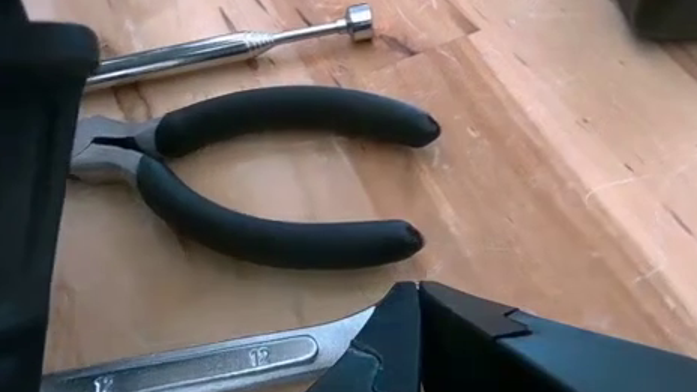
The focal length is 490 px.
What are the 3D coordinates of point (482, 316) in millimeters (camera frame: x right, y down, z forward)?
(23, 20, 80)

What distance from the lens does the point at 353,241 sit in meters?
0.134

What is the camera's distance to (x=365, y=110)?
6.12 inches

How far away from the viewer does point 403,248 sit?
5.25 inches

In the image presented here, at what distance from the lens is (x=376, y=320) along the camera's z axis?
3.17 inches

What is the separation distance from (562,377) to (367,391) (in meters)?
0.023

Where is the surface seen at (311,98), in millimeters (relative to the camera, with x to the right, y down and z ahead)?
(-12, -31, 159)

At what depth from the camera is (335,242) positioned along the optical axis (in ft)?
0.441

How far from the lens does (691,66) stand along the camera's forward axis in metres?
0.164

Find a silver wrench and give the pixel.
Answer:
(184, 374)

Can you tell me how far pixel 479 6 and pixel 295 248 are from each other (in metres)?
0.121

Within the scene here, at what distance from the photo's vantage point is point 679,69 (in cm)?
16.4

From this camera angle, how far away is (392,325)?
0.079m
